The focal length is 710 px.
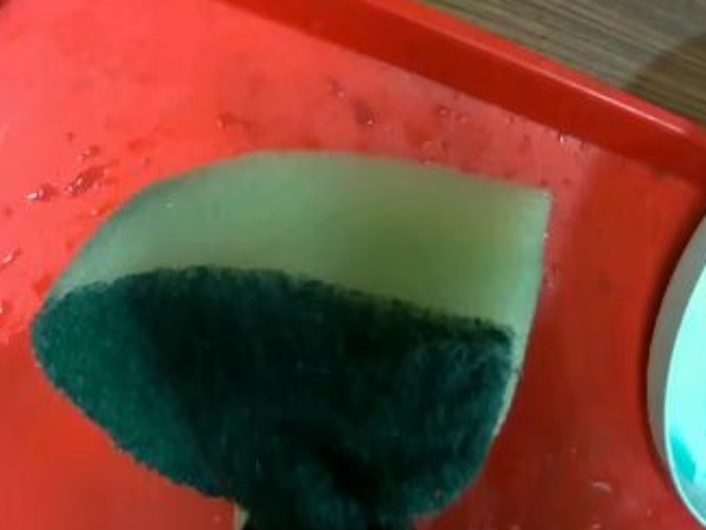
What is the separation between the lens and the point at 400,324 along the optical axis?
0.229 feet

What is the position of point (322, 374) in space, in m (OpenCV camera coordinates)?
(-0.003, 0.011, 0.072)

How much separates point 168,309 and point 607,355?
0.215 metres

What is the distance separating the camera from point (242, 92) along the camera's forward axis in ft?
0.625

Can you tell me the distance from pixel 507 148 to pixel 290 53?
2.97 inches

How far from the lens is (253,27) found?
188mm

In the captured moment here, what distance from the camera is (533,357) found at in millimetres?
243

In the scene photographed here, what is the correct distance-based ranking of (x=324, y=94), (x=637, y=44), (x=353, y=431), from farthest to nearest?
(x=637, y=44) > (x=324, y=94) > (x=353, y=431)

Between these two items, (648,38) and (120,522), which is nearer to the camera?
(120,522)

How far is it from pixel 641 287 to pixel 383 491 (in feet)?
0.680

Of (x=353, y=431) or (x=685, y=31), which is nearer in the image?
(x=353, y=431)

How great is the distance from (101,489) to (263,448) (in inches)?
5.68

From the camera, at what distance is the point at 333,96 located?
0.200 meters

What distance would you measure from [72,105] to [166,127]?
24 millimetres

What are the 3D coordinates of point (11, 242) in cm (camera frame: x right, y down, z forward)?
(-8.7, -0.6, 17.6)

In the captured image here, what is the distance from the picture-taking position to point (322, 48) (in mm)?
196

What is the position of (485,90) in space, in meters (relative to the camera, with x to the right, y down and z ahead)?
(0.039, -0.052, 0.213)

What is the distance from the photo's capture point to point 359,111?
203 millimetres

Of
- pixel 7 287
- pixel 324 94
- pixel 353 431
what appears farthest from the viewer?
pixel 324 94

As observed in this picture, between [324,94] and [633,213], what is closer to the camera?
[324,94]

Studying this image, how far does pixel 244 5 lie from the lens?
0.185 m

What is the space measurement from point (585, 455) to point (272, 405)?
0.710ft

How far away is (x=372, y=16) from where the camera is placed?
18.9 centimetres
